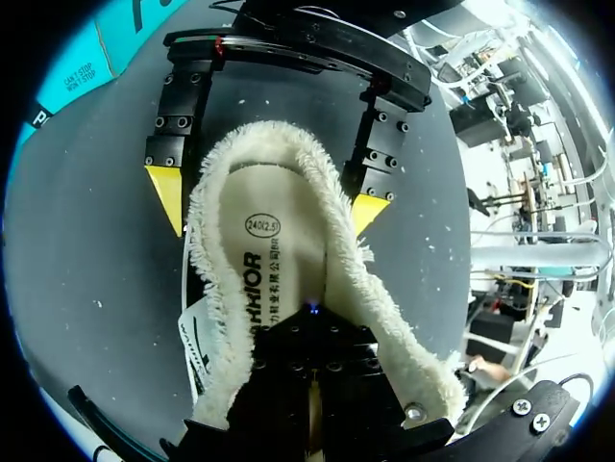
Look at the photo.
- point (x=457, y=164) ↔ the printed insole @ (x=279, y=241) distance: 27.7 centimeters.
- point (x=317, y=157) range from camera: 9.1 centimeters.
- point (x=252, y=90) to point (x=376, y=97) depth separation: 4.1 centimeters.
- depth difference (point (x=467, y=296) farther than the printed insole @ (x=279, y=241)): 11.9 centimeters.
